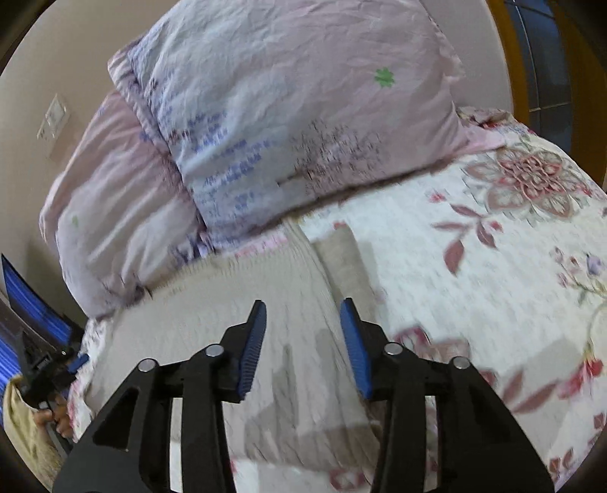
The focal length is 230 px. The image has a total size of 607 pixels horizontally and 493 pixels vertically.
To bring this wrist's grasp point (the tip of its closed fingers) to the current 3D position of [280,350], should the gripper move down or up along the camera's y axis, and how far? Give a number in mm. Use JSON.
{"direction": "down", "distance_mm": 45}

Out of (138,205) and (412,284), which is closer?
(412,284)

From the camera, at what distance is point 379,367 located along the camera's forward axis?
0.07 meters

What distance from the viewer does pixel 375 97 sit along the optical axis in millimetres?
214

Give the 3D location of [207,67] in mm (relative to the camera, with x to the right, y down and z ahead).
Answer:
(-107, -200, 188)

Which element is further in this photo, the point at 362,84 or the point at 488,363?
the point at 362,84

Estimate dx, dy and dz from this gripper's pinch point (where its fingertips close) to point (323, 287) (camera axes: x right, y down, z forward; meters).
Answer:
(0.015, -0.004, 0.061)

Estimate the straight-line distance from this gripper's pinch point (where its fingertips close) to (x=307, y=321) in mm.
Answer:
55

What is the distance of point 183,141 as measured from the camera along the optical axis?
10.04 inches

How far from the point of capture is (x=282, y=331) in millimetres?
185

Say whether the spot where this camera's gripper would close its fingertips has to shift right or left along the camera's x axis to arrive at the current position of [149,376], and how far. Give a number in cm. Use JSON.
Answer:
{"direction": "left", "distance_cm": 5.5}

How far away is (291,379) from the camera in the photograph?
0.15m

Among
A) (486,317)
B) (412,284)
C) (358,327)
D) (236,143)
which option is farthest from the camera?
(236,143)

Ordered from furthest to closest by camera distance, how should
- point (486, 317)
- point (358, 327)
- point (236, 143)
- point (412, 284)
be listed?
1. point (236, 143)
2. point (412, 284)
3. point (486, 317)
4. point (358, 327)

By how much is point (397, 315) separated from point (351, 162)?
0.18 meters

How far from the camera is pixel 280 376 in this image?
0.520 feet

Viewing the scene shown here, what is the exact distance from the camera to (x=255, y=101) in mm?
212

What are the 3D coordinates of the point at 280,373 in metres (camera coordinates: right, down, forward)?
(-0.018, 0.096, 0.160)

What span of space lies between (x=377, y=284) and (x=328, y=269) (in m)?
0.05

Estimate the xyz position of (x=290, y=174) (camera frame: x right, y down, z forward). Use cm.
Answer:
(-1.6, -8.8, 27.6)

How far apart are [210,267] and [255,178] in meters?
0.14

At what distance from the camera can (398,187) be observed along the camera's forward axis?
0.26 meters

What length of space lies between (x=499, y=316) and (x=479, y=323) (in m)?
0.02

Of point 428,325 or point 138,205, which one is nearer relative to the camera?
point 428,325

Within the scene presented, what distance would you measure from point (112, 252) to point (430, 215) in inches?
18.32

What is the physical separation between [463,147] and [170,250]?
0.44 m

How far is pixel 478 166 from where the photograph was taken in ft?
0.72
